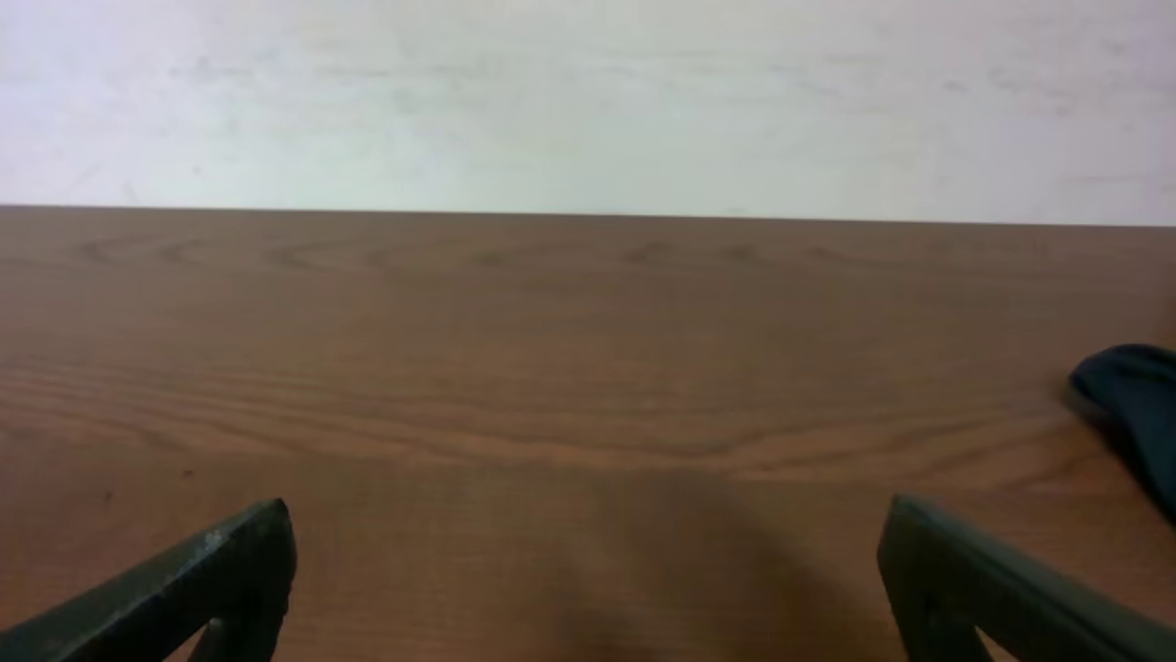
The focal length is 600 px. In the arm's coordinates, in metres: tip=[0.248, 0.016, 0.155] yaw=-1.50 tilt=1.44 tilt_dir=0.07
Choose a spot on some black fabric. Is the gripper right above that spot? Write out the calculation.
Black fabric: at (1125, 377)
Where the gripper would land: below the picture
Gap right in the picture ≈ 0.290 m
Gap up in the picture ≈ 0.198 m
Picture right, in the arm's axes = (cos(yaw), sin(yaw)) = (cos(-1.50), sin(-1.50)) = (0.071, -0.997)
Picture up, in the arm's axes = (-sin(yaw), cos(yaw)) = (0.997, 0.071)
Move = gap right × picture right + gap up × picture up = 0.290 × (0.071, -0.997) + 0.198 × (0.997, 0.071) = (0.218, -0.275) m
Target = tip + move = (0.248, 0.016) + (0.218, -0.275) = (0.466, -0.259) m
Distance to move = √(0.218² + (-0.275)²) = 0.351 m
Lined up (within 0.02 m)? 0.351 ≥ 0.02, so no
